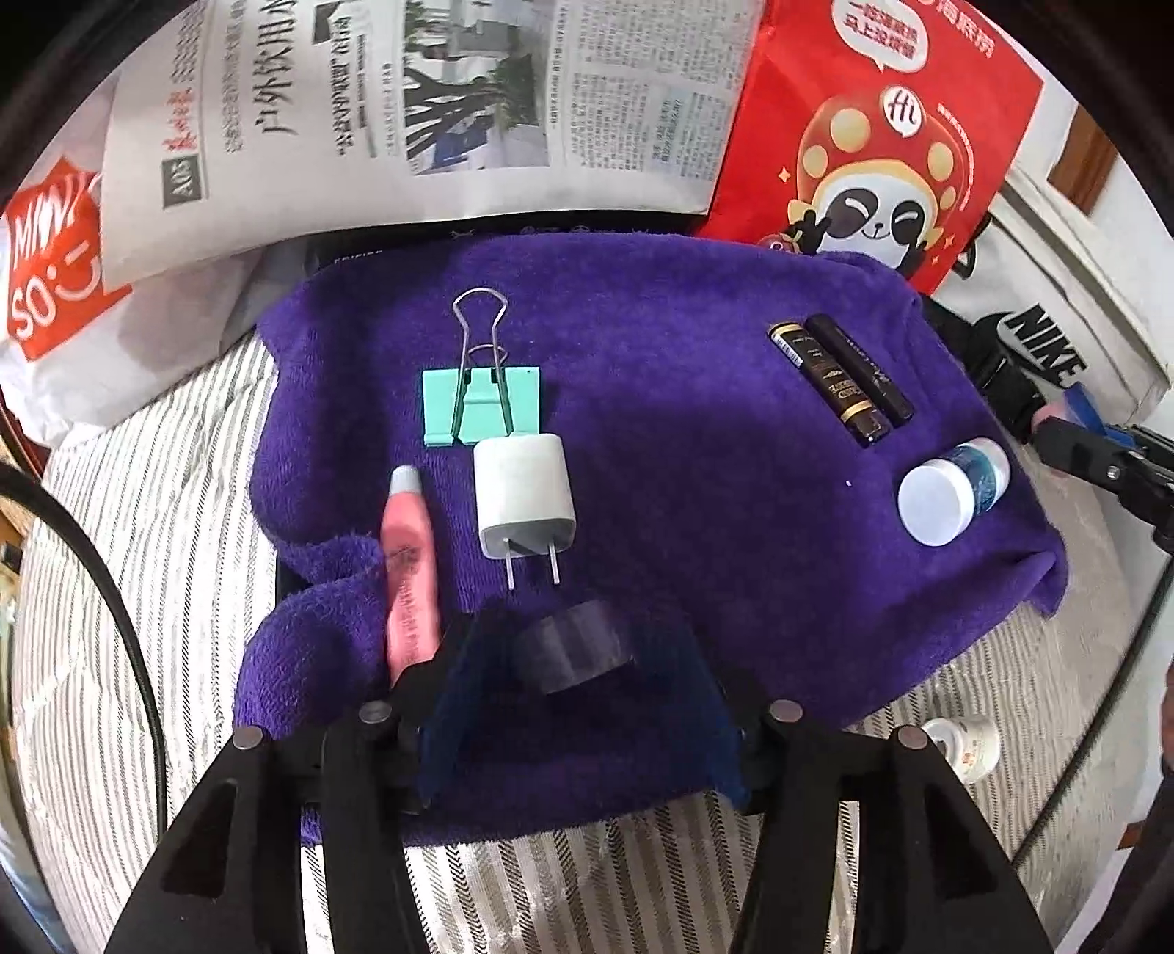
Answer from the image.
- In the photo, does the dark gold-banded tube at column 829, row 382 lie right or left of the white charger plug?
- Right
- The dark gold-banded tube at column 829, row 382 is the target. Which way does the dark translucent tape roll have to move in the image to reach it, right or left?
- Right
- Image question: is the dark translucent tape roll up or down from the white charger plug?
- Down
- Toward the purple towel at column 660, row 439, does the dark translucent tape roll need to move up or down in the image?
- Up
